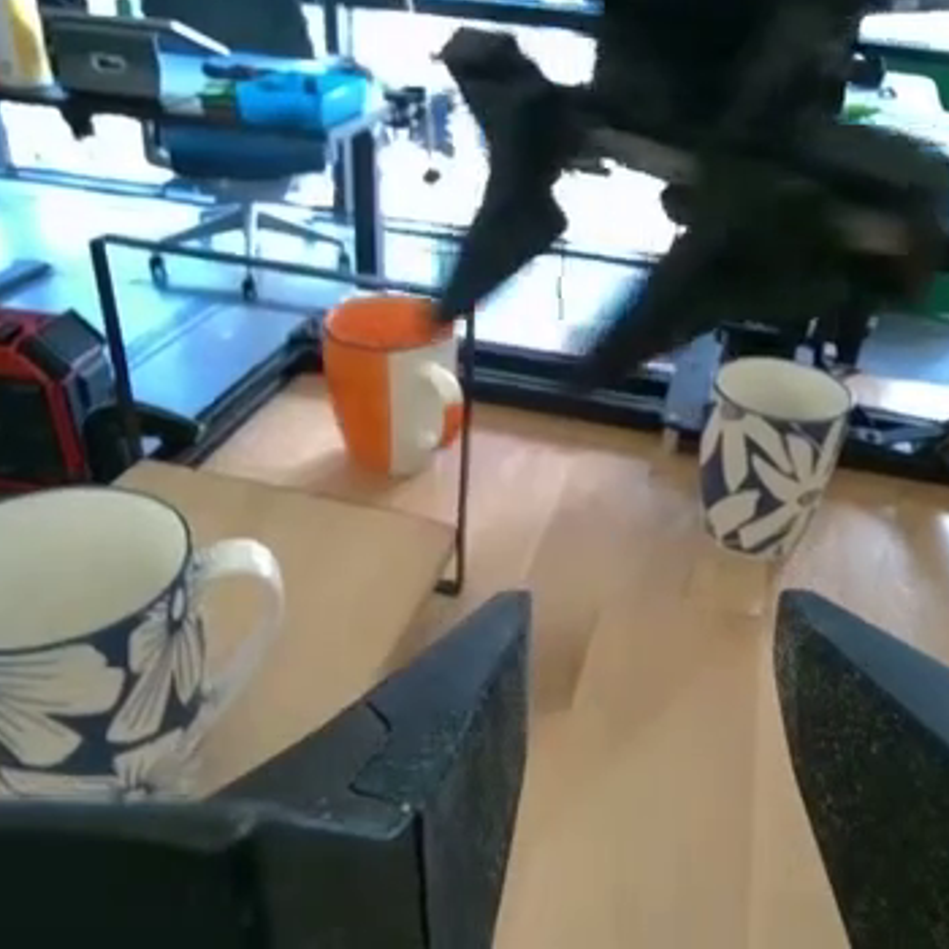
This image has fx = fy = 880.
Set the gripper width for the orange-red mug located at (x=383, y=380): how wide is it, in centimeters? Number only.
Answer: 8.5
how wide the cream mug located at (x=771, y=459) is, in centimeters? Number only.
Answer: 8.0
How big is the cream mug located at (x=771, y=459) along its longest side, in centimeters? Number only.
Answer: 12.5
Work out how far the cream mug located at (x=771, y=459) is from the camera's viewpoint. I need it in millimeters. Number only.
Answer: 512
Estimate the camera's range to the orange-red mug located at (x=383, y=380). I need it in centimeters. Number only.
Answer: 54.5
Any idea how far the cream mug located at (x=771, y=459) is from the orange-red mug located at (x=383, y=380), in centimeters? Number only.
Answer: 24.0
